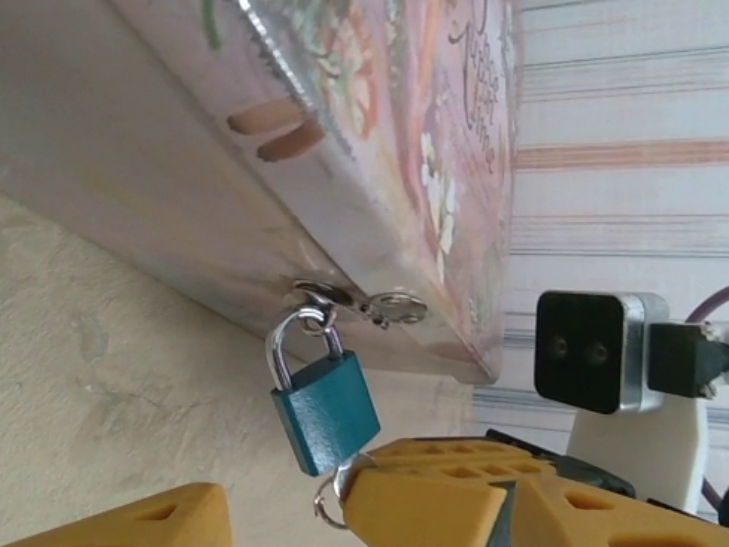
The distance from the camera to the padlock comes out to 14.6 cm.
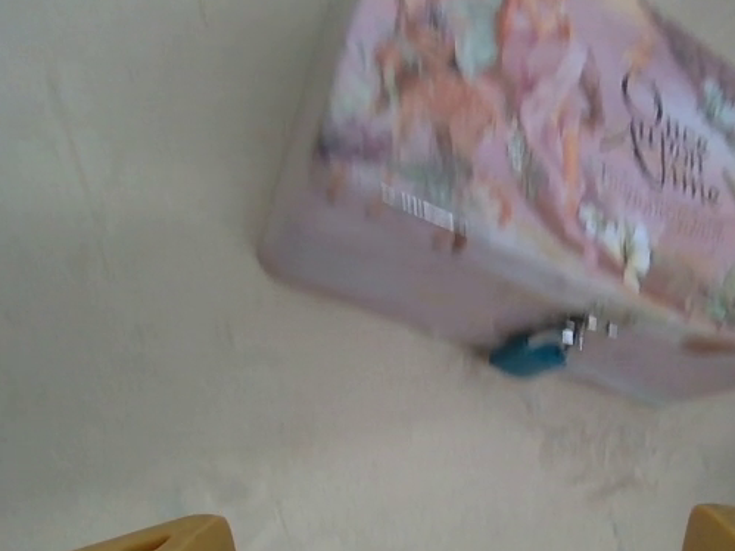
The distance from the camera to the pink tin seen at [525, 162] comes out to 20.6 cm.
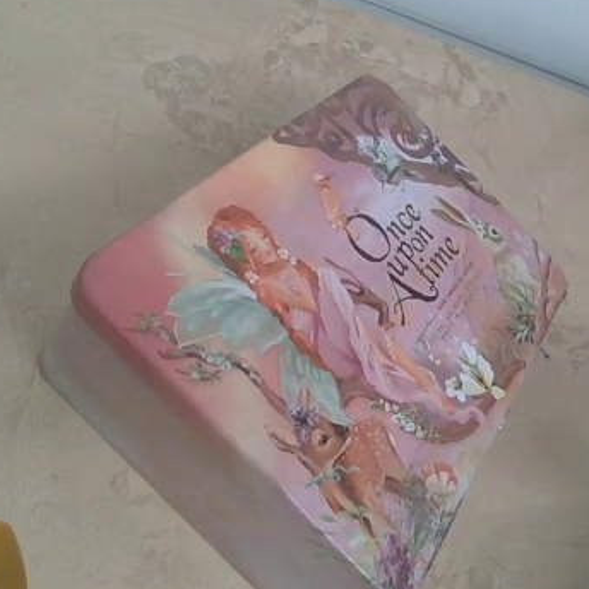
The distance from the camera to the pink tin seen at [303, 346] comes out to 28.1 cm.
